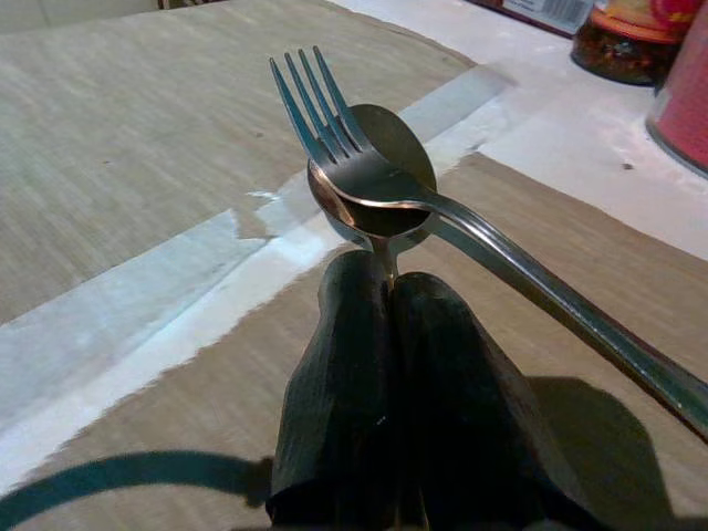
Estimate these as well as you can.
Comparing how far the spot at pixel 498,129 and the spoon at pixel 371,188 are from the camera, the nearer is the spoon at pixel 371,188.
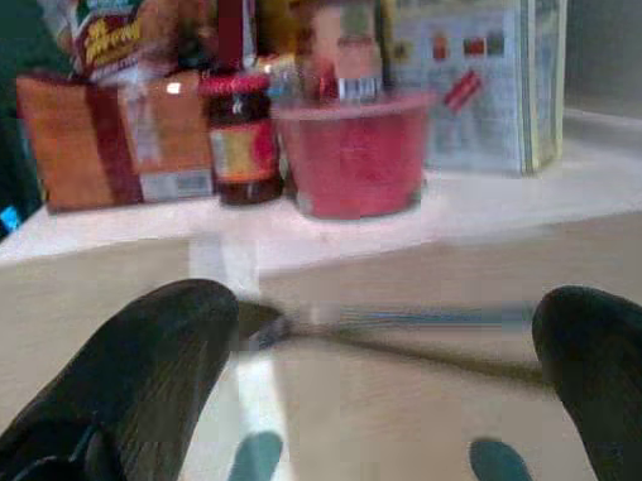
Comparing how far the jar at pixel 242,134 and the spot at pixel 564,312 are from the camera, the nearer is the spot at pixel 564,312.
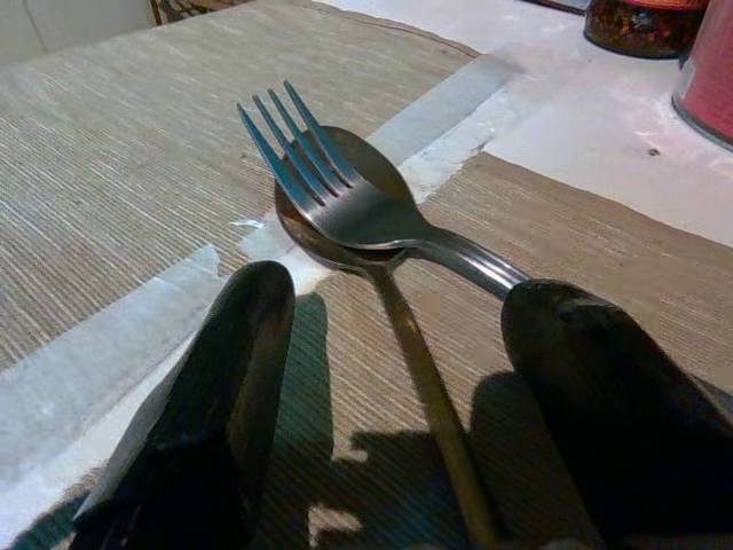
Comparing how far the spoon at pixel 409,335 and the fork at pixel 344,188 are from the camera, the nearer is the spoon.
